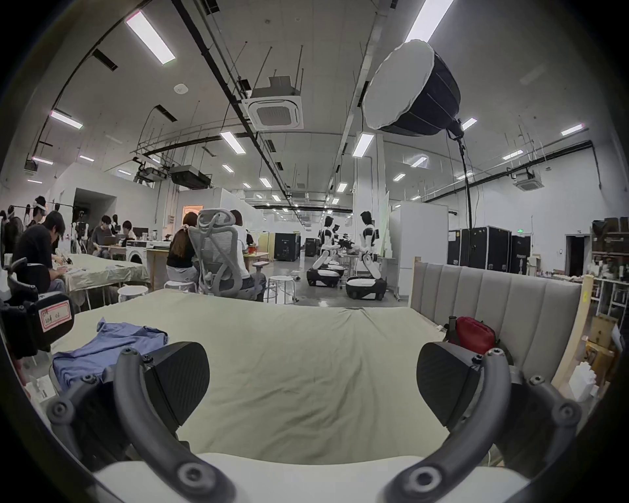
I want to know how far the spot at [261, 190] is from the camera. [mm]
7895
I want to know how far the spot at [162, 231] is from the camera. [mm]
5680
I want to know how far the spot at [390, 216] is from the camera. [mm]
3789
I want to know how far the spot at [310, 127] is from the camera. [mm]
5439
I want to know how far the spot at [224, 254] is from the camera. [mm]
1362
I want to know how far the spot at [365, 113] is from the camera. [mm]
1201
